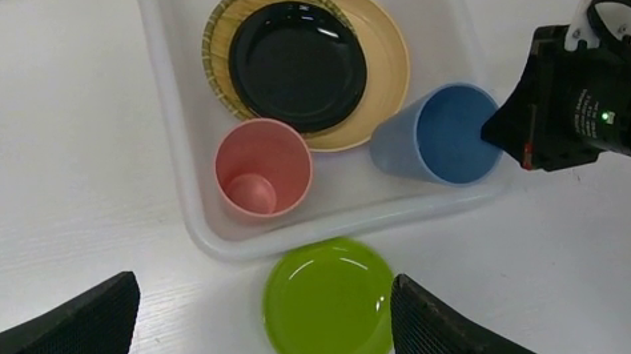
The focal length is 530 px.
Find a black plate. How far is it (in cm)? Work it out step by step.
Location: (298, 71)
Edge pixels: (233, 39), (363, 90)
Size in pixels = √((363 - 233)² + (90 - 39)²) = 140 px
Physical size ≈ 14.9 cm
Depth = focal length · physical size / size in pixels = 530 · 14.9 / 140 = 56.4 cm
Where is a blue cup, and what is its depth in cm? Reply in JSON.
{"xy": [431, 143], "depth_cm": 49.6}
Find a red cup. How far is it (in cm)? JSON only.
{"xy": [262, 160], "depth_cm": 52.3}
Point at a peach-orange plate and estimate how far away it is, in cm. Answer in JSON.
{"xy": [378, 33], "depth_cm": 59.4}
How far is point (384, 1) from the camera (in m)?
0.619
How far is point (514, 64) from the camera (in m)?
0.647
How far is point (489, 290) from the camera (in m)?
0.595
